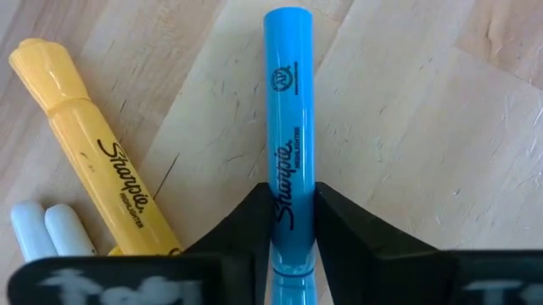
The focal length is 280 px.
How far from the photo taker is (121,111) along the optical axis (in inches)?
4.42

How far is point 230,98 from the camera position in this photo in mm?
112

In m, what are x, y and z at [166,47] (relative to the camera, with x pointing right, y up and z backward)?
(-0.042, 0.043, -0.112)

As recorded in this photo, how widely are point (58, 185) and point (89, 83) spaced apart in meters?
0.044

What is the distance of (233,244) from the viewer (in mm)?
61

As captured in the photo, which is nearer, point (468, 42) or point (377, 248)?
point (377, 248)

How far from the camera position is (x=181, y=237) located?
11.2 cm

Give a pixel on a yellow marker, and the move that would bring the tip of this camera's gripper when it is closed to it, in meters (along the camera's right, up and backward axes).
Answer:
(93, 161), offset (-0.072, 0.015, 0.014)

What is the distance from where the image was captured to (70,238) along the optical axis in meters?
0.104

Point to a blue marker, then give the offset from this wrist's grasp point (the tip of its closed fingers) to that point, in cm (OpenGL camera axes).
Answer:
(287,101), offset (-0.5, 3.5, 1.8)

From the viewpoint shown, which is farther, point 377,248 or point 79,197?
point 79,197

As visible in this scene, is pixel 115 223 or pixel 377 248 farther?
pixel 115 223

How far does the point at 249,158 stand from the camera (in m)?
0.112

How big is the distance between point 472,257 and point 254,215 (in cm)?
5.2

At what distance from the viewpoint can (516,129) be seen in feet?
0.361

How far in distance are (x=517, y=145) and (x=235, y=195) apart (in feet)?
0.379

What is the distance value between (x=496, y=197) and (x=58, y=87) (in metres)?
0.173

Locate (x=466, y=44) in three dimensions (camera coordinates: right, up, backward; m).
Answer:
(0.079, 0.044, -0.111)

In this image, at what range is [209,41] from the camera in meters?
0.112
